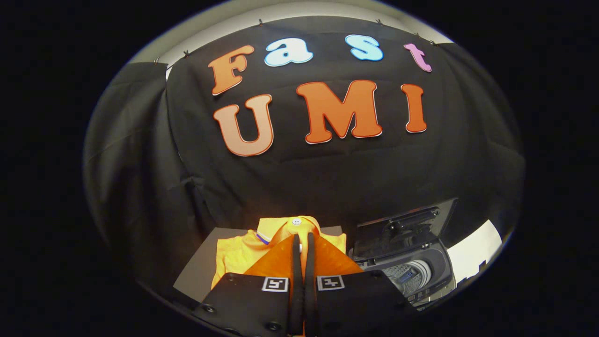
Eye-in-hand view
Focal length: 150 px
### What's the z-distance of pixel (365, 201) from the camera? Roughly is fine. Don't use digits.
Eighty centimetres

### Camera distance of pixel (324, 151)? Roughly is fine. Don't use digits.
Seventy-one centimetres

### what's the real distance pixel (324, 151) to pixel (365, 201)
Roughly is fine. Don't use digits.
Forty-one centimetres

